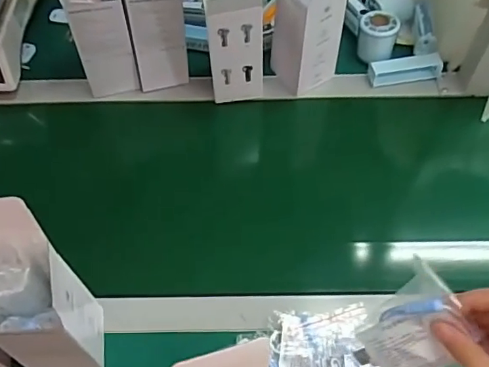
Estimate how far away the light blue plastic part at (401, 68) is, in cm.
75.7
